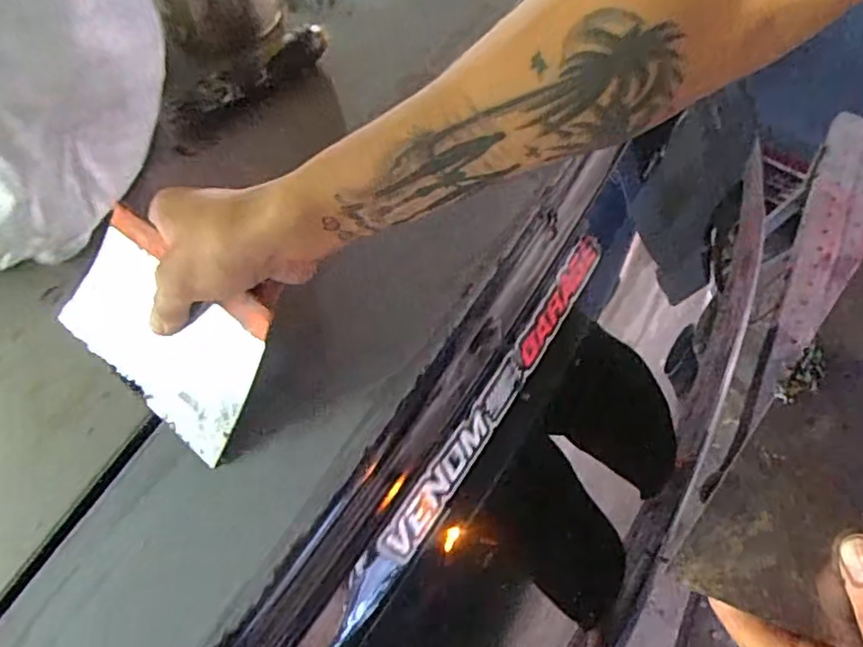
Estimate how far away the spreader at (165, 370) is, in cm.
38.6
